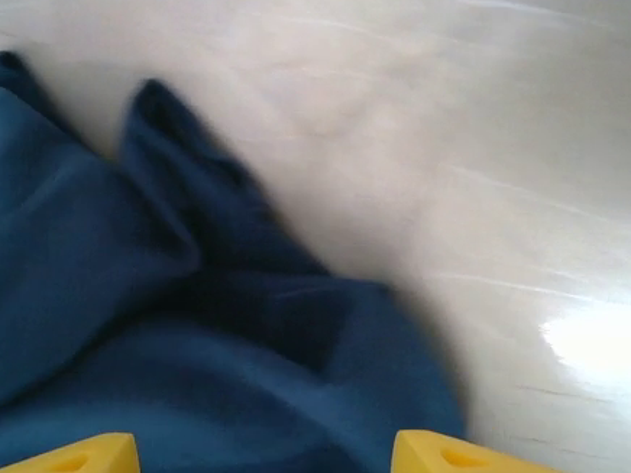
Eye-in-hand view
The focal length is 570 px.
Q1. Which of the two, pixel (34, 275) or pixel (624, 282), is further from the camera?
A1. Pixel (34, 275)

Q2. quick q: pixel (262, 294) farther from cam than pixel (624, 107)? Answer yes or no.
A2. Yes

Q3. Need depth of pixel (280, 61) from the camera.
A3. 5.6 in

Q4. depth from camera for pixel (117, 333)
A4. 6.7 in

Q5. What's the depth to pixel (278, 159)?
A5. 6.2 in

